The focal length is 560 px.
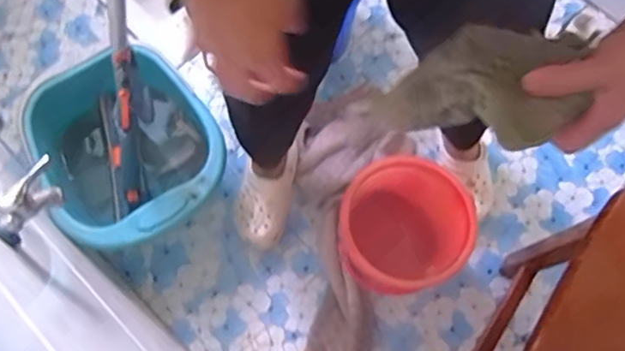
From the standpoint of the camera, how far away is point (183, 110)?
120.3cm

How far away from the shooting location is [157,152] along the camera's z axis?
1178 millimetres

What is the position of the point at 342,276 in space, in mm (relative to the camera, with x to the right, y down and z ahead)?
(55, 191, 1071)

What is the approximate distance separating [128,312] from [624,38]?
89.7cm

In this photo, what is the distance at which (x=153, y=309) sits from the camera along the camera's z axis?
1.062 m

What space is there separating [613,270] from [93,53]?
0.902 metres

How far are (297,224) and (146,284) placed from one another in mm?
318

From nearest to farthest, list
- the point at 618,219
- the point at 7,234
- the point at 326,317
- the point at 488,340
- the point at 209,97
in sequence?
the point at 7,234
the point at 618,219
the point at 488,340
the point at 326,317
the point at 209,97

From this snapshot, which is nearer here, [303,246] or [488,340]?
[488,340]

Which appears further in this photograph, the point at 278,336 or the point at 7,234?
the point at 278,336

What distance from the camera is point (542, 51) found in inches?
17.02

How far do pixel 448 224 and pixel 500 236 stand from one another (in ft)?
0.542

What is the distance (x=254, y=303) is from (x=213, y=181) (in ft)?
0.891

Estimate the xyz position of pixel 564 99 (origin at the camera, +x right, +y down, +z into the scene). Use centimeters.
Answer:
(18.3, -5.5, 42.2)

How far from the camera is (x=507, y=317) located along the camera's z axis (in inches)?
37.27

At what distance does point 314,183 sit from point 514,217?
405mm

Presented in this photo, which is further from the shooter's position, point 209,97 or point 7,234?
point 209,97

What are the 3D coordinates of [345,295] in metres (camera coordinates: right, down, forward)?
(0.061, 0.223, 1.047)

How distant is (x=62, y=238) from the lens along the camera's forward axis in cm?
91.2

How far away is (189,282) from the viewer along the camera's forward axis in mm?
1089

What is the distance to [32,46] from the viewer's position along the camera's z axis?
4.014 ft

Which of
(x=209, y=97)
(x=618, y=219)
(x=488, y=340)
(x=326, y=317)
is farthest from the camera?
(x=209, y=97)

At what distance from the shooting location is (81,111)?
110.0 cm
